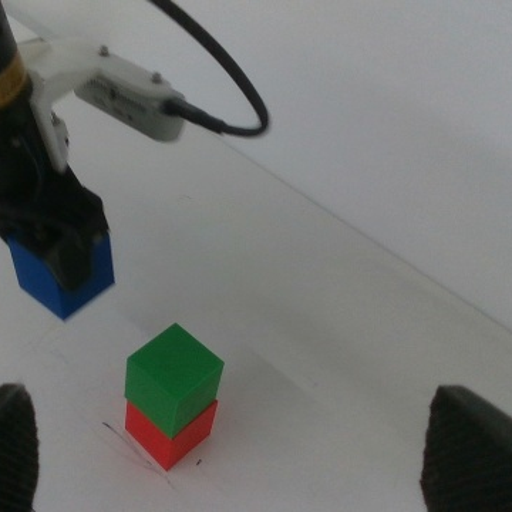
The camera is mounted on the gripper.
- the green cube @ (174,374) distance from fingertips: 32.5 centimetres
